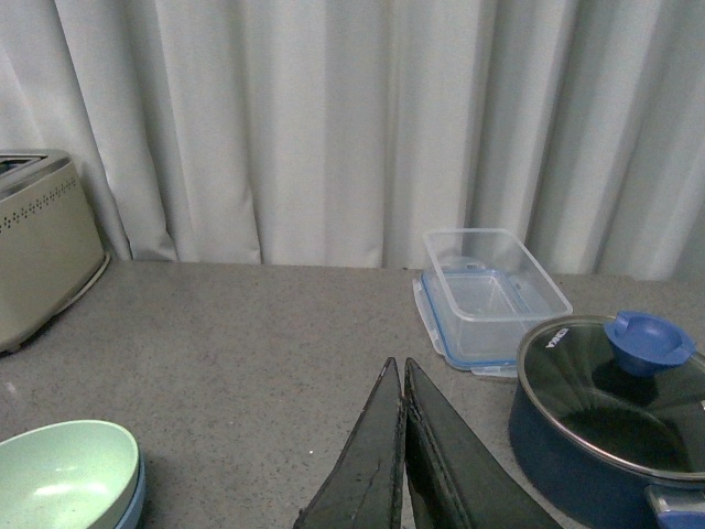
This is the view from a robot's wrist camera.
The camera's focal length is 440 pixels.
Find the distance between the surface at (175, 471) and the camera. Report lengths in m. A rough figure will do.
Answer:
0.38 m, roughly.
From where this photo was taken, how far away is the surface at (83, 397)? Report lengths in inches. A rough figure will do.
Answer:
It's 18 in away.
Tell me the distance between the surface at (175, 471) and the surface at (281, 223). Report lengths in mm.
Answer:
Best guess: 376 mm.
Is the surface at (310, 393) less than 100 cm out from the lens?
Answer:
yes
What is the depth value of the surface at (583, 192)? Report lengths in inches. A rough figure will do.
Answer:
That's 24 in.
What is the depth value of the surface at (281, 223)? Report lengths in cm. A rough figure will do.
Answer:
That's 66 cm.
